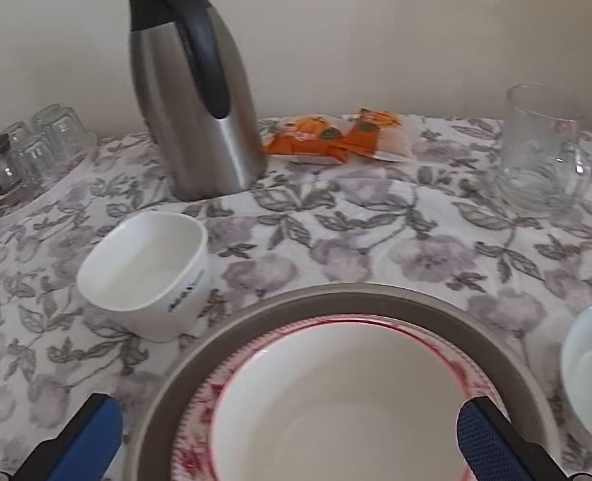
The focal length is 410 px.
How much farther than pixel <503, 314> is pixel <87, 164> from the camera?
Looks like 32.3 centimetres.

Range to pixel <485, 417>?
About 8.9 centimetres.

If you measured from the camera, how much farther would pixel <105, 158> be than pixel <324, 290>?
By about 35.1 centimetres.

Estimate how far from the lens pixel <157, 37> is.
Pixel <157, 37> sits about 34.9 centimetres away.

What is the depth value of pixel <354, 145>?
The camera is 45.1 centimetres from pixel <354, 145>.

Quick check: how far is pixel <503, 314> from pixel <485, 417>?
That's roughly 22.9 centimetres.

